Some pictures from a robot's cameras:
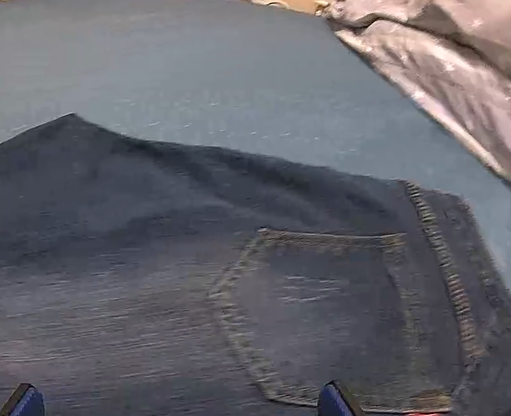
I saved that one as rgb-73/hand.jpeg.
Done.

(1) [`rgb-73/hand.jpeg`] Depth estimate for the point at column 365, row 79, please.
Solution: 77.7 cm
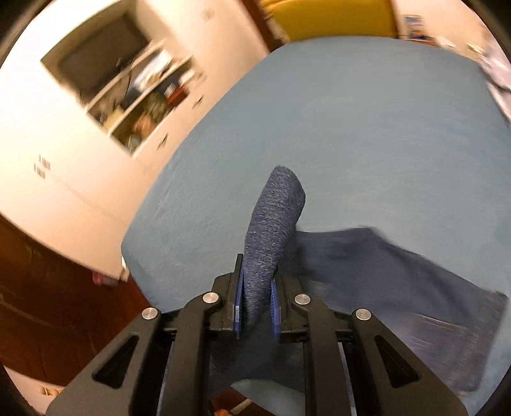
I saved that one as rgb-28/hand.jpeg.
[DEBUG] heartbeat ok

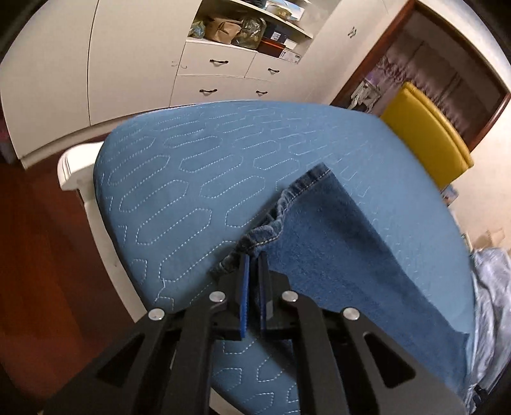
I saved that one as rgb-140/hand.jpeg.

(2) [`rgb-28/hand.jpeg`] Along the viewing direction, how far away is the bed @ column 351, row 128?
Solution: 44.4 cm
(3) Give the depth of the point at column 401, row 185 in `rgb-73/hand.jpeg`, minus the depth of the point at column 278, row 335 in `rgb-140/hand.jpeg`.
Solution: 30.0 cm
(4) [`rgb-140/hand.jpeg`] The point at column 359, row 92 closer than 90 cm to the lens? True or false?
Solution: false
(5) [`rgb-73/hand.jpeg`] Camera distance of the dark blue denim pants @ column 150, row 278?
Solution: 21.9 cm
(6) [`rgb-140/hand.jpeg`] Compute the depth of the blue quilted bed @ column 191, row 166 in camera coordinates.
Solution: 17.1 cm
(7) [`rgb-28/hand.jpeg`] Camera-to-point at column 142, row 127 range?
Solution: 132.8 cm
